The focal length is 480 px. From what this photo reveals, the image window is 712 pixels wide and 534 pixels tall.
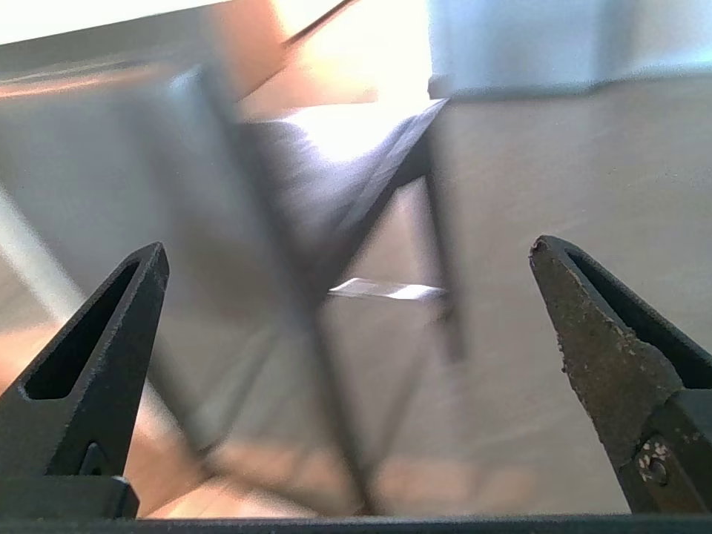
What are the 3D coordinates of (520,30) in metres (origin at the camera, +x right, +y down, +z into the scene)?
(0.576, -0.840, 1.742)

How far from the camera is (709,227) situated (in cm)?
115.2

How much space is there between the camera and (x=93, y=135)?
1.048 feet

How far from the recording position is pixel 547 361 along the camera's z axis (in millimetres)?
964

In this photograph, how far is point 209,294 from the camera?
0.414 m

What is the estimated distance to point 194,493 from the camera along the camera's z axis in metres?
0.880

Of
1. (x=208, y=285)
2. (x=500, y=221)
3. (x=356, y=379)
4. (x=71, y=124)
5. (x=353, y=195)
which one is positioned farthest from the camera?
(x=500, y=221)

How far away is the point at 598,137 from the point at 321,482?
1310 millimetres

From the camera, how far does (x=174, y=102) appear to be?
0.274m

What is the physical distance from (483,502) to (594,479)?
0.581 ft

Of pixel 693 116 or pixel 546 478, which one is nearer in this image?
pixel 546 478

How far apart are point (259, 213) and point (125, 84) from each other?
0.385 ft

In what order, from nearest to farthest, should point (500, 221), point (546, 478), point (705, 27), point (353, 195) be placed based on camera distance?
1. point (353, 195)
2. point (546, 478)
3. point (500, 221)
4. point (705, 27)

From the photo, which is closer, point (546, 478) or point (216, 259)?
point (216, 259)

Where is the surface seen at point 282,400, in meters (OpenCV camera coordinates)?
(-0.160, 0.286, 1.014)

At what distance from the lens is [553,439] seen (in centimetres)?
84.4

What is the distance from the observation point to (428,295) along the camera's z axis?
117.6 cm

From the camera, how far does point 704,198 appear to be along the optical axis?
122.8 centimetres

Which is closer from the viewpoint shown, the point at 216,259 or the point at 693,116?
the point at 216,259

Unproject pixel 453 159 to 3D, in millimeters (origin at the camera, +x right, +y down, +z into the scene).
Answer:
(318, -356, 1627)

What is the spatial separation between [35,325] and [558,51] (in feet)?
6.489

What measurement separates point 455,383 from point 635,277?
476mm

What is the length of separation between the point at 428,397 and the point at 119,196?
0.746 m
